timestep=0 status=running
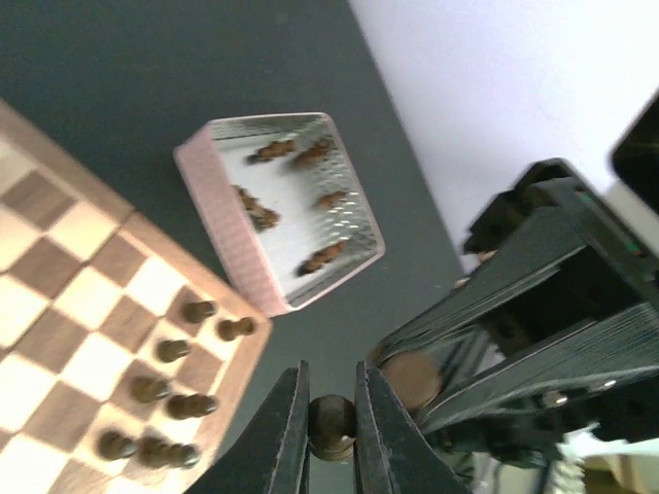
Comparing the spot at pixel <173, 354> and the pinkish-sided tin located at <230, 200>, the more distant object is the pinkish-sided tin located at <230, 200>.
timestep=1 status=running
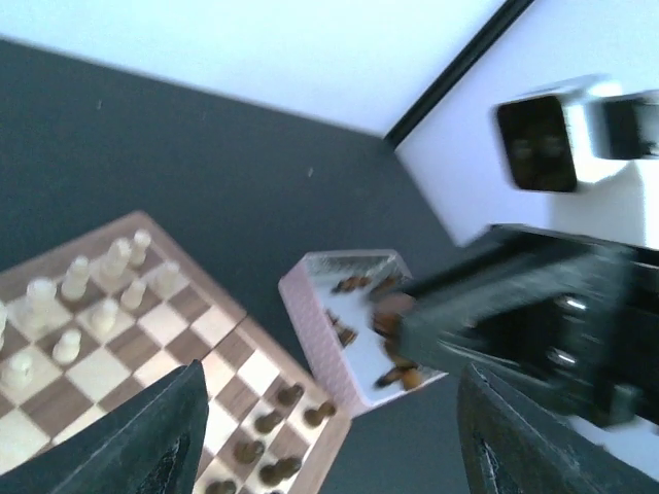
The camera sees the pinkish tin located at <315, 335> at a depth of 16.4 in.
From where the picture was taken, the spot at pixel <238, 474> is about 11.7 in away.
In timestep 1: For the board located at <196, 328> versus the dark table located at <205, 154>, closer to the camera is the board.
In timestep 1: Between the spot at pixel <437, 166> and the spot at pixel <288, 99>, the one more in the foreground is the spot at pixel <288, 99>.
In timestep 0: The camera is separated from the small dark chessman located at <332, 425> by 3.6 in.
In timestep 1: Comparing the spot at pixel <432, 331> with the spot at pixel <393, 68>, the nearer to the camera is the spot at pixel <432, 331>.
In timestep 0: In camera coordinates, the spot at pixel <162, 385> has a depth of 9.4 in.
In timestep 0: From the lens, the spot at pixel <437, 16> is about 26.1 in away.
